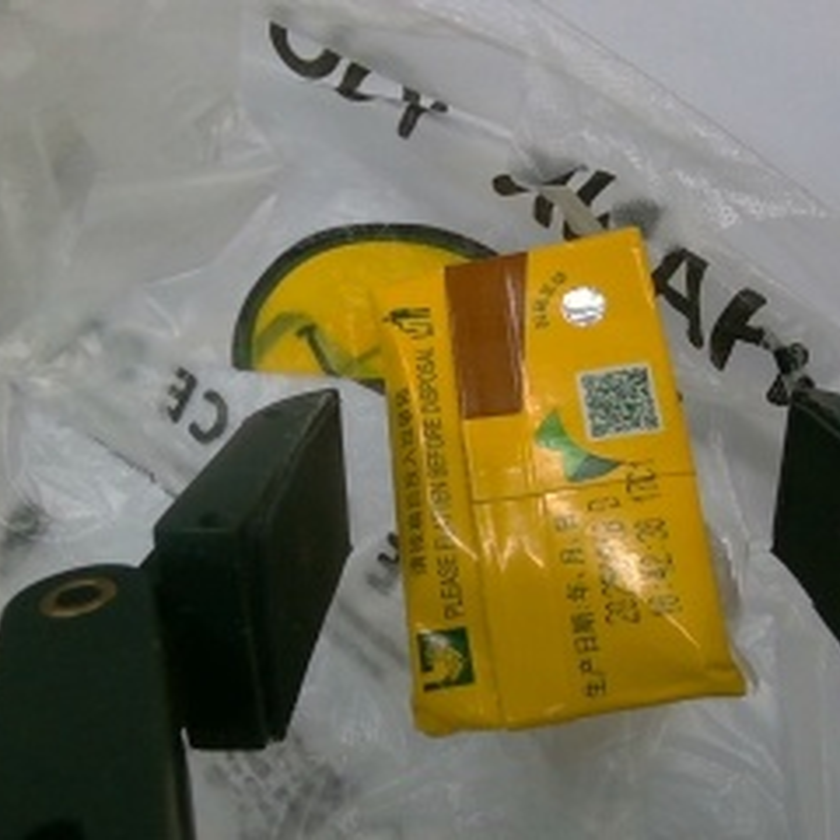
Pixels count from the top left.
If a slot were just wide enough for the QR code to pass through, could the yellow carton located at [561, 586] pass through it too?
no

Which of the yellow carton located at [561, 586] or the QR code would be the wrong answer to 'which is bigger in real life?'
the QR code

